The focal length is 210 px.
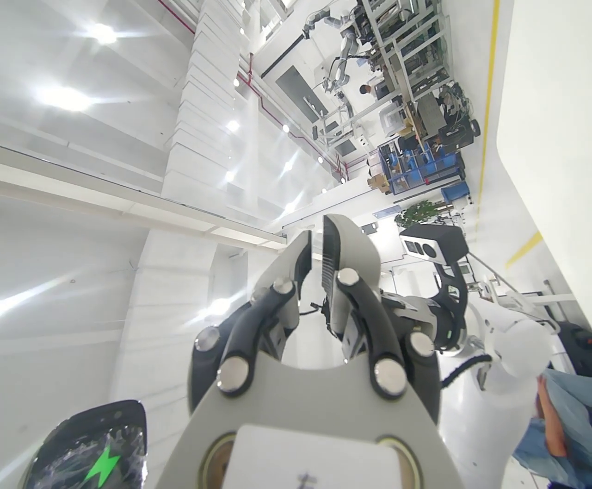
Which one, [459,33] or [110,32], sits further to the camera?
[110,32]

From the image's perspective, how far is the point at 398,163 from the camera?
4406mm

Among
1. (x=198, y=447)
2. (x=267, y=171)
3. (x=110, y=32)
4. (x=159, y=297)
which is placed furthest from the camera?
(x=267, y=171)

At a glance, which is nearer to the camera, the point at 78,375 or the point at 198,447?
the point at 198,447

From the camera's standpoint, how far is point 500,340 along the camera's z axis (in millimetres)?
280

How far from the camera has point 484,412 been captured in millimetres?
285

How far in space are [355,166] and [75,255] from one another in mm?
7356

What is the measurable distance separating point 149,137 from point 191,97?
3.698ft

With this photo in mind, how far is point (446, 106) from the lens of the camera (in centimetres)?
319.1

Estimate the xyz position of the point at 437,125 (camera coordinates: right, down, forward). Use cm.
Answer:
(187.2, -156.1, 310.8)

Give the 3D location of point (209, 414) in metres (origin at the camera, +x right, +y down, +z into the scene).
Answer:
(-0.029, 0.051, 0.057)

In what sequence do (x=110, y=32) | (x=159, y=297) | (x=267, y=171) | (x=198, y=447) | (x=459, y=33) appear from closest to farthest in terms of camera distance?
(x=198, y=447) < (x=459, y=33) < (x=159, y=297) < (x=110, y=32) < (x=267, y=171)

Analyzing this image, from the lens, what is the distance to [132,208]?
2539mm

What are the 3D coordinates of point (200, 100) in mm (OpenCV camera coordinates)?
(-2315, -2612, 4191)

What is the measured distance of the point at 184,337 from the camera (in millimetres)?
2984

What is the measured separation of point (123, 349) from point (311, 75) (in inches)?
277.76

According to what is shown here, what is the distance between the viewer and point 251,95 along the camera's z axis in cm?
602.5

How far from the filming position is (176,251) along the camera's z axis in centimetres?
320.9

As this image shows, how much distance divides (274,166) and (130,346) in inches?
206.68

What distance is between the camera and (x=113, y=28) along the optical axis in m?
3.76

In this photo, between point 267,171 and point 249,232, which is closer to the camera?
point 249,232

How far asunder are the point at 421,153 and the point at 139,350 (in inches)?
216.16

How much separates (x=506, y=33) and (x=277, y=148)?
5793 mm
